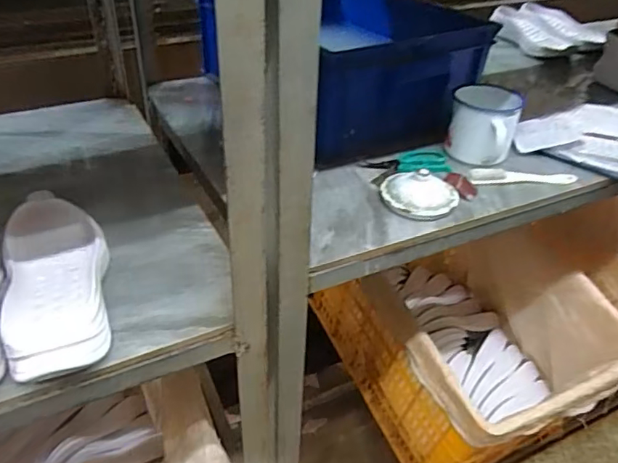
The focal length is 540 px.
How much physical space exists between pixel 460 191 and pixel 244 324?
37.7 centimetres

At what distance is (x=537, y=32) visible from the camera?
1.413 meters

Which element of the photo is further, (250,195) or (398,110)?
(398,110)

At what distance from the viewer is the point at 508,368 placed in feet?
4.641

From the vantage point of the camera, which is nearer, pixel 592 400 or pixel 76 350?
pixel 76 350

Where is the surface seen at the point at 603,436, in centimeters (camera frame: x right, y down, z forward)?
(84.6, 59.0, 156.5)

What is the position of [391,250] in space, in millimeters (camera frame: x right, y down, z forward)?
(103, 23, 676)

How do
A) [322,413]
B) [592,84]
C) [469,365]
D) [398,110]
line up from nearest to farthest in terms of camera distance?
[398,110]
[592,84]
[469,365]
[322,413]

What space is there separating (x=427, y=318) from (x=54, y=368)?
114.2cm

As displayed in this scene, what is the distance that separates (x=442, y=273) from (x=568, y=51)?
721 mm

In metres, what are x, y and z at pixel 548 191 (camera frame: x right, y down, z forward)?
(0.354, -0.059, 0.802)

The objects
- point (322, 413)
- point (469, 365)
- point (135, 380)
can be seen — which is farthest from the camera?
point (322, 413)

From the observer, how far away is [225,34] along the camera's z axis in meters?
0.377

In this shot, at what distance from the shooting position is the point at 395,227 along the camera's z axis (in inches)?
27.53

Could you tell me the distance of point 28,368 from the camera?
459 mm

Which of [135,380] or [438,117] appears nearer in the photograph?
[135,380]

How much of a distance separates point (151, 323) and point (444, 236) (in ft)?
1.279

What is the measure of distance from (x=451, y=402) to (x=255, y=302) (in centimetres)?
64.5

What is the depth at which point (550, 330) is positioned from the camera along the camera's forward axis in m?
1.381

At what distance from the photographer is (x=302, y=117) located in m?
0.492

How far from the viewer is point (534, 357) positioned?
1.420 m

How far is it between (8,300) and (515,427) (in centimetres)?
87.5

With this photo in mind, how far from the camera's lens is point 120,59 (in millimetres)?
1040
